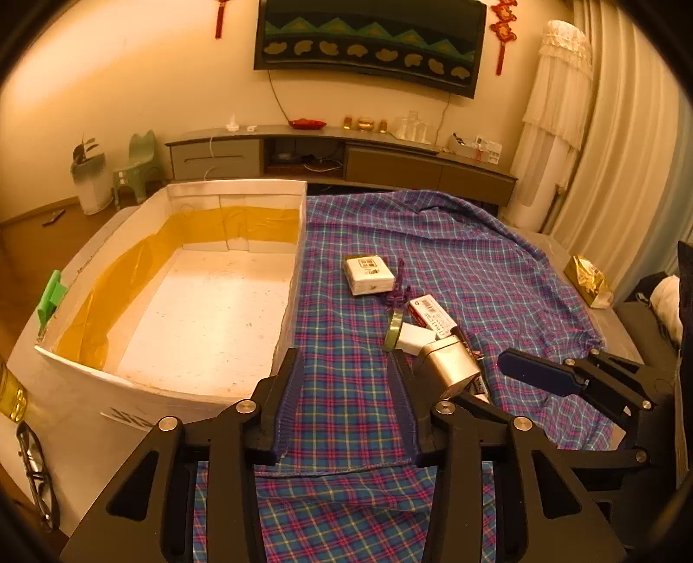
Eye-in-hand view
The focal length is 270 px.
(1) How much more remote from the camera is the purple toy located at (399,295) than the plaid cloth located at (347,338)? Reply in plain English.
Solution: by 5.2 centimetres
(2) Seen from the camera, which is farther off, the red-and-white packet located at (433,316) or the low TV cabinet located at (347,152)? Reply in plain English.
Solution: Farther: the low TV cabinet
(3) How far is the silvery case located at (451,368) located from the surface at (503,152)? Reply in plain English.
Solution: Roughly 218.5 centimetres in a straight line.
